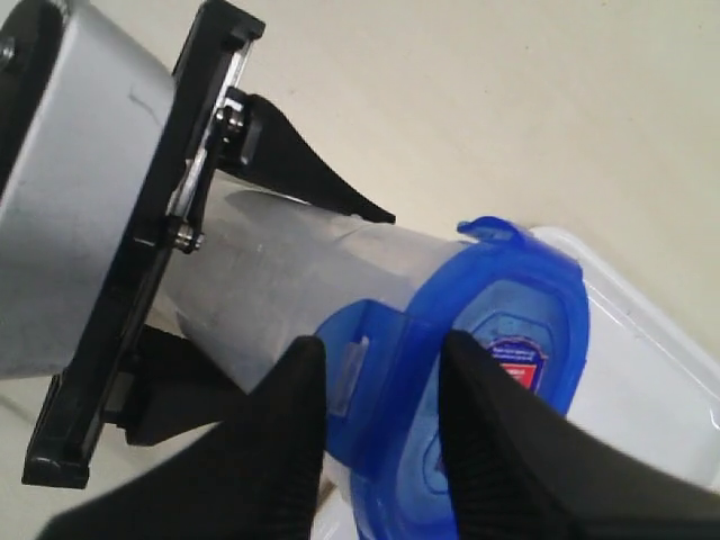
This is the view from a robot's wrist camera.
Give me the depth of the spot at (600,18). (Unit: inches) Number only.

12.9

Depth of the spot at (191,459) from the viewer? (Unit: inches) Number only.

2.8

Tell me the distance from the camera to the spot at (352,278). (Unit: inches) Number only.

5.1

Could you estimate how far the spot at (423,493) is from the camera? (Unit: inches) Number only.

4.8

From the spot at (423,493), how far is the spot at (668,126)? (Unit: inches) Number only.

12.1

